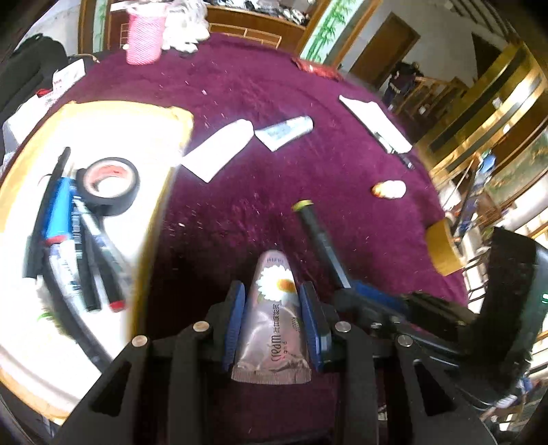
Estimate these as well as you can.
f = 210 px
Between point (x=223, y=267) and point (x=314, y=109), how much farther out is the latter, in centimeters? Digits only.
17.7
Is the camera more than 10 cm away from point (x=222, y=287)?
yes
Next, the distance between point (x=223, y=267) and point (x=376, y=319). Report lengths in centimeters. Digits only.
12.0
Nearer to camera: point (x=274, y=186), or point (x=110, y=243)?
point (x=110, y=243)
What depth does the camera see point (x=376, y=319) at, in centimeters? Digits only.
12.0
